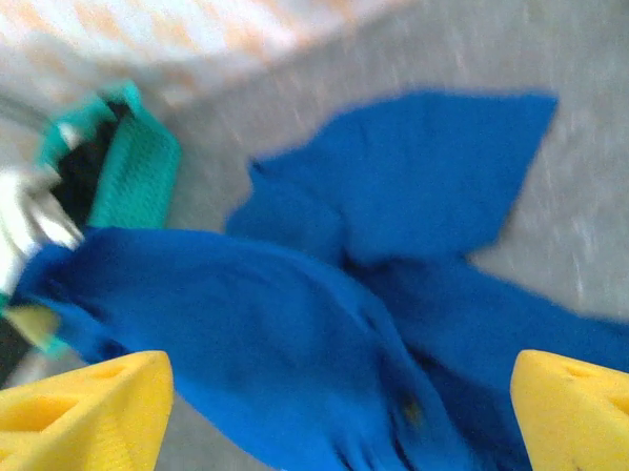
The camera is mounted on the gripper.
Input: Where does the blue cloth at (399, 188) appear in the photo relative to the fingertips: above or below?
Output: In the photo, the blue cloth at (399, 188) is above the fingertips.
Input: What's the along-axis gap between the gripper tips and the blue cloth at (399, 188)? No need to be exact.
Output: 29 cm more.
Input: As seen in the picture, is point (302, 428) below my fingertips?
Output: Yes.
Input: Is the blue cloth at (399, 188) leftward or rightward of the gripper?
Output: I'd say right.
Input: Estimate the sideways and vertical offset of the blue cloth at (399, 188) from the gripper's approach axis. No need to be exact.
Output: It's 5 cm to the right and 8 cm down in the gripper's frame.
